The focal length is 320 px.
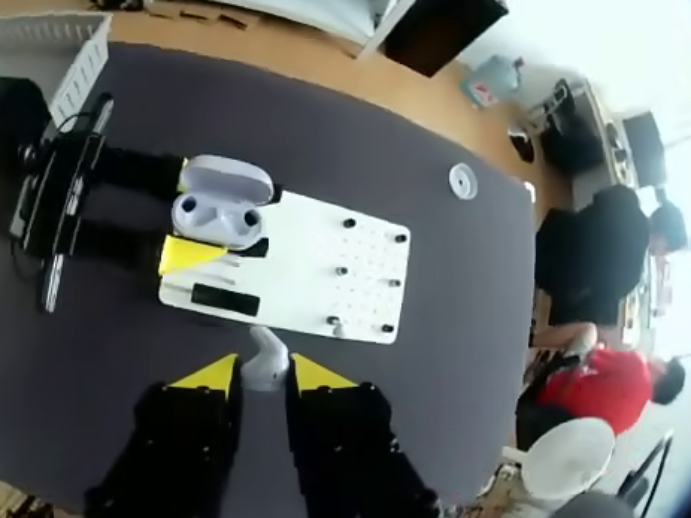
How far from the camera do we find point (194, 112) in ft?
1.082

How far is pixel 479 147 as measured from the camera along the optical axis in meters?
1.746

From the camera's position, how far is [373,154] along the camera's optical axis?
1.435ft

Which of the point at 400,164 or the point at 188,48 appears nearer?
the point at 400,164

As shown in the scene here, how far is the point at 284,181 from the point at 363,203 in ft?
0.363

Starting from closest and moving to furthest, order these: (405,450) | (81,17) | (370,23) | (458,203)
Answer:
(81,17)
(405,450)
(458,203)
(370,23)

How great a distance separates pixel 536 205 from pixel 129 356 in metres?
2.456

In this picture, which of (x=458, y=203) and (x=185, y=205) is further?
(x=458, y=203)

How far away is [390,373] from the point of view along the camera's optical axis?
412 mm

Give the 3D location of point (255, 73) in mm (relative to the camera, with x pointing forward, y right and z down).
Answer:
(373, -113, -259)

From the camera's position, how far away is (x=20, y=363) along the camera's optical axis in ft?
0.653

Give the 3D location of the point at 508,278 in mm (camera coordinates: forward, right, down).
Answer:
(554, 319, 39)

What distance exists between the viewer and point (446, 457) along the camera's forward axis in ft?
1.508

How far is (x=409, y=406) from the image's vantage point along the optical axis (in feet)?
1.394

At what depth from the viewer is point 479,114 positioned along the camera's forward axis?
1817 mm

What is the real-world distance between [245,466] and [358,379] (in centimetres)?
18.2

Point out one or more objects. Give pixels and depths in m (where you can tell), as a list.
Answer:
- small rounded pale-grey earbud case [220, 206]: 0.152 m
- small smooth white earbud [266, 356]

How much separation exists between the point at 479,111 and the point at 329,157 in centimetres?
190.4
